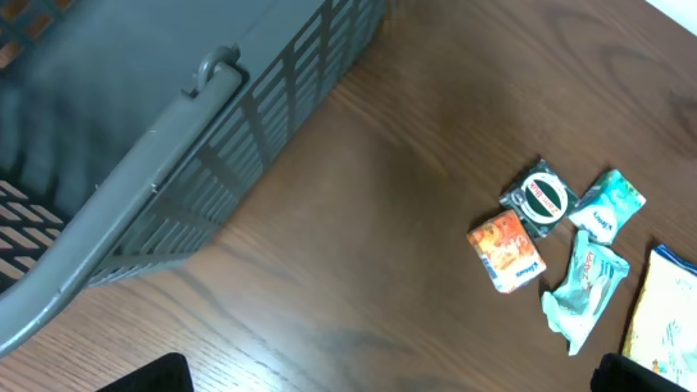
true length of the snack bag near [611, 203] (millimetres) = 72
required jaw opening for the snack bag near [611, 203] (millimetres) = 50
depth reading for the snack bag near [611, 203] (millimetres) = 451
